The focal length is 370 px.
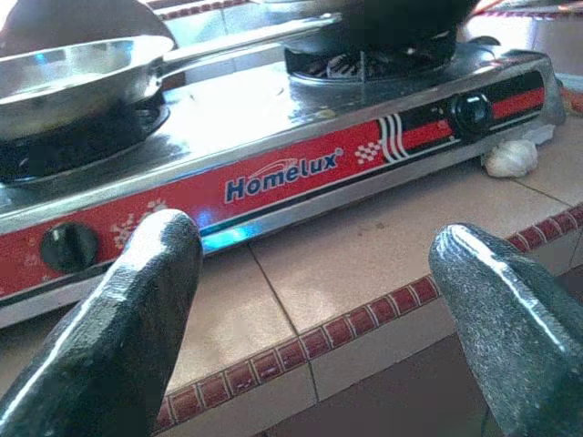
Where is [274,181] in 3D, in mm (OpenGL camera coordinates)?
(-19, 32, -329)

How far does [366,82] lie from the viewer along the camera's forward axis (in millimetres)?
426

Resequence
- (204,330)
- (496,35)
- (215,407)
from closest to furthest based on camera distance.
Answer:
(215,407) < (204,330) < (496,35)

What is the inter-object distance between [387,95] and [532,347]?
35.4cm

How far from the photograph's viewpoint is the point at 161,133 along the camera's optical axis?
388 mm

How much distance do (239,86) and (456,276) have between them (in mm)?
480

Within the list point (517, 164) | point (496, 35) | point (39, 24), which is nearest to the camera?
point (517, 164)

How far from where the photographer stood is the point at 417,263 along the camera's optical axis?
307 millimetres

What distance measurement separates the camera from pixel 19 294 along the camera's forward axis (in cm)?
28.1

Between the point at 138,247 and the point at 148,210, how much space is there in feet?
0.791

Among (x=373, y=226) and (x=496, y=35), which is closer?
(x=373, y=226)

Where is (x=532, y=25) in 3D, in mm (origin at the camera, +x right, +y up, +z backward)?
(386, 312, -598)

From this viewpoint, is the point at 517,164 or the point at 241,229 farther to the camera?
the point at 517,164

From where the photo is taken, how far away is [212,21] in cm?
64.1

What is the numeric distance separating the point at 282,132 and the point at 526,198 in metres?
0.245

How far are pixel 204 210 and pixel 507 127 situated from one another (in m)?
0.330

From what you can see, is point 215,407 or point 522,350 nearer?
point 522,350

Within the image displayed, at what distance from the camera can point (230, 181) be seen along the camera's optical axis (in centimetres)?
31.9

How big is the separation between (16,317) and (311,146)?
0.904 feet

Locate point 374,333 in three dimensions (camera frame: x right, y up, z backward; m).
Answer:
(0.060, -0.089, -0.280)

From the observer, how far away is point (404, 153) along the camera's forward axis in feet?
1.186

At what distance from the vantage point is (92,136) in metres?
0.341

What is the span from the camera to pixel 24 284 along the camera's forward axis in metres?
0.282
